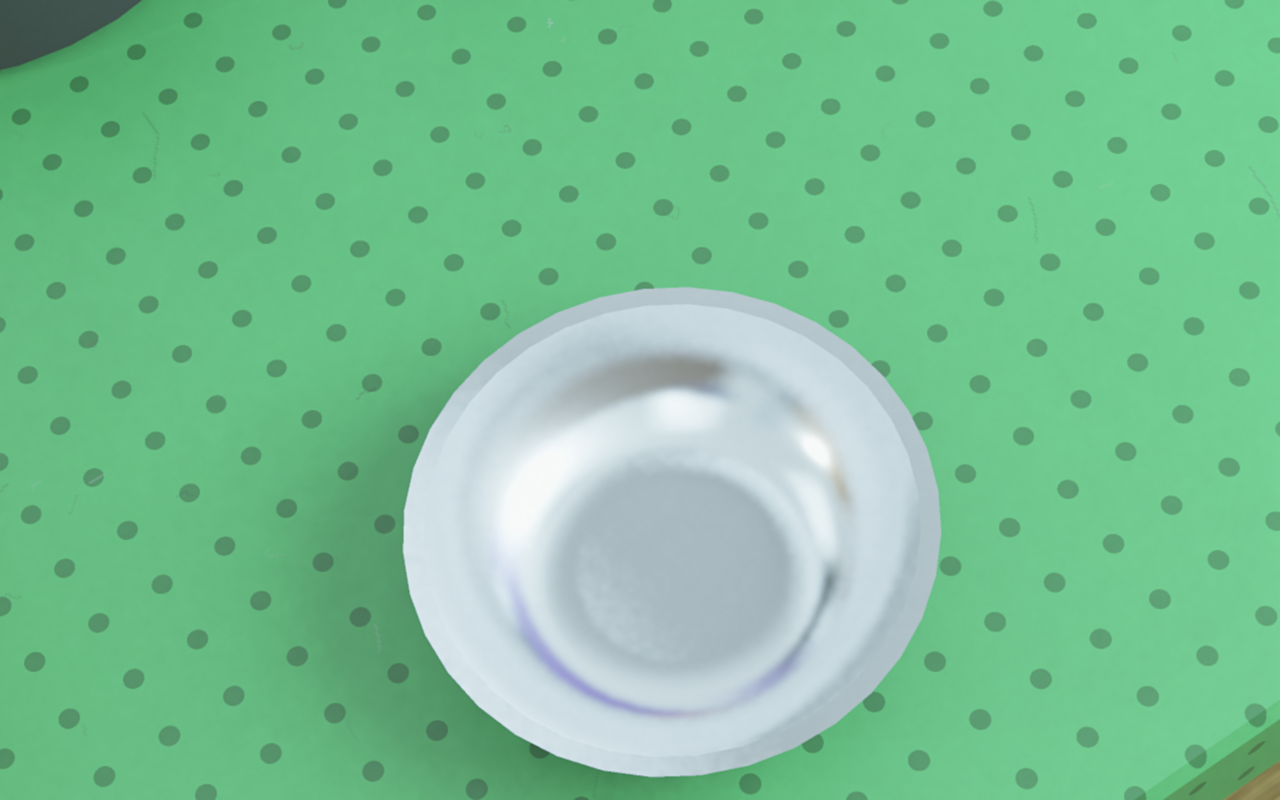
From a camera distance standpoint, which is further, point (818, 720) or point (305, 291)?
point (305, 291)

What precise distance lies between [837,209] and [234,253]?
10.1 cm

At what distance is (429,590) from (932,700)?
0.078 meters

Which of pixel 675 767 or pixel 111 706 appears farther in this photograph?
pixel 111 706

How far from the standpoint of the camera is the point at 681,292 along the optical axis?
0.429 meters

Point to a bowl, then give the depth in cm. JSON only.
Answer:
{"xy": [672, 532], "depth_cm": 43.1}

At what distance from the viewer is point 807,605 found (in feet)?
1.389

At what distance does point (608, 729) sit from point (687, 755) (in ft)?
0.060

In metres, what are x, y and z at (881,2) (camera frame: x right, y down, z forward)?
(0.042, -0.069, 0.479)

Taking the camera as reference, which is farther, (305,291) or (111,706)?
(305,291)

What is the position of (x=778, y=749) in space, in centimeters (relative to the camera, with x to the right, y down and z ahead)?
(2.0, 5.0, 39.4)

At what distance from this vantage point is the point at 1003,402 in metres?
0.442

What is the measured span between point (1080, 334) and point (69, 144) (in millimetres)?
175

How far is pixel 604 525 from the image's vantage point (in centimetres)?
43.2

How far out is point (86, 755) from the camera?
1.389 ft

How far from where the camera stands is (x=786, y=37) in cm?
47.7

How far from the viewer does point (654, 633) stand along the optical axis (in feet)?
1.387

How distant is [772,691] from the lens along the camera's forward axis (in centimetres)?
41.5
